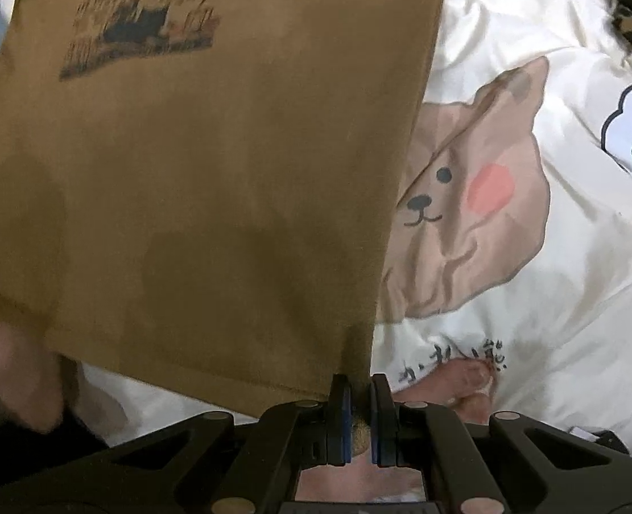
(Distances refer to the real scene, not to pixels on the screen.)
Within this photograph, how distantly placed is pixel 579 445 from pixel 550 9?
0.32 metres

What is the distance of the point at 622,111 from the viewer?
23.7 cm

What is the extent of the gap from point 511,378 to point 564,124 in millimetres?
185

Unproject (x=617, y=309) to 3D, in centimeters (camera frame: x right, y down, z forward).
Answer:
(21.3, 3.3, 24.4)

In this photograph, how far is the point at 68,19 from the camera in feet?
1.05

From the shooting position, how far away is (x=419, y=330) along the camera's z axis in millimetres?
277

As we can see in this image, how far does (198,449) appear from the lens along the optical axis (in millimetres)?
74

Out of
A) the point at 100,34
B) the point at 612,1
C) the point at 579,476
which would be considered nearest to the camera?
the point at 579,476

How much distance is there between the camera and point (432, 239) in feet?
0.90

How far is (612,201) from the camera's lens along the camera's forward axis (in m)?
0.24

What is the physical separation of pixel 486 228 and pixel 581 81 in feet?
0.45

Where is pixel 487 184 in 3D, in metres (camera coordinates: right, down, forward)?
(0.114, -0.051, 0.267)

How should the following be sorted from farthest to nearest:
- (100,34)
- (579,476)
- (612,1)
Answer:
(100,34) > (612,1) > (579,476)

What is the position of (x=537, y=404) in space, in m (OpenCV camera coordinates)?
(0.156, 0.103, 0.258)

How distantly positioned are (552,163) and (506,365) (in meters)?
0.15

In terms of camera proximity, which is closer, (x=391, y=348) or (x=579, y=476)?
(x=579, y=476)

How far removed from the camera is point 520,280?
0.26 metres

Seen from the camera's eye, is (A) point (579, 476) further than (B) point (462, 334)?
No

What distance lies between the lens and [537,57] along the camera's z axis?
0.25m

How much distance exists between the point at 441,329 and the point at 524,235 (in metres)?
0.09

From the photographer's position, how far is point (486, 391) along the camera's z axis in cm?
26.3

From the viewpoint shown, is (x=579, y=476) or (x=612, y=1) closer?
(x=579, y=476)

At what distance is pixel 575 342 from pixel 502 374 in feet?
0.20
